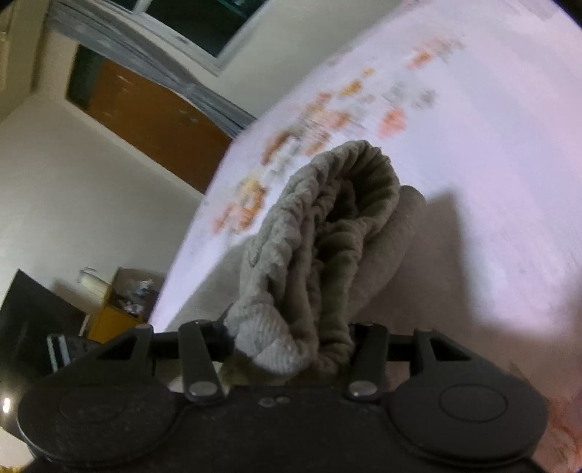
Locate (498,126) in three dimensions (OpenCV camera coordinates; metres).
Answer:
(0.222, -0.126, 0.194)

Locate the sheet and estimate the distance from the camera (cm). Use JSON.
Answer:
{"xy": [491, 164], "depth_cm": 19.1}

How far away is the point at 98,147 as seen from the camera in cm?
216.0

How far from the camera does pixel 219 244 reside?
2.185ft

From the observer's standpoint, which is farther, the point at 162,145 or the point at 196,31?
the point at 162,145

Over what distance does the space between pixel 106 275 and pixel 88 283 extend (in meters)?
0.226

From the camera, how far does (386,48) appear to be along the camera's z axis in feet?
1.692

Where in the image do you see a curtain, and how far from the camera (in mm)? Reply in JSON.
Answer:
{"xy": [145, 69], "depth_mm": 1542}

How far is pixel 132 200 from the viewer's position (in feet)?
7.603

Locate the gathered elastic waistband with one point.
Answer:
(327,226)

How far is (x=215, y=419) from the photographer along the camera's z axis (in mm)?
46

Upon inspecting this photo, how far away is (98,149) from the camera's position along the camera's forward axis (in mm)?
2158

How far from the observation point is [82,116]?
6.708 feet

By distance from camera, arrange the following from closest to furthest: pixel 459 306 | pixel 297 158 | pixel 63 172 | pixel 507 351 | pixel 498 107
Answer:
pixel 507 351
pixel 459 306
pixel 498 107
pixel 297 158
pixel 63 172

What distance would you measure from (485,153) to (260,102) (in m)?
2.013

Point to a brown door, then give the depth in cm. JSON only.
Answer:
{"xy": [145, 120], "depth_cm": 212.7}

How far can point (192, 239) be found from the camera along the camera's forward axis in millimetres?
911

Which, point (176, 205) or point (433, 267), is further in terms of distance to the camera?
point (176, 205)

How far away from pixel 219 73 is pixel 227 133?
0.512m

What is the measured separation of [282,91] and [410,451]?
2.123 m

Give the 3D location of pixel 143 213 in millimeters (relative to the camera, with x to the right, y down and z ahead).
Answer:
(-1389, -334, 2370)
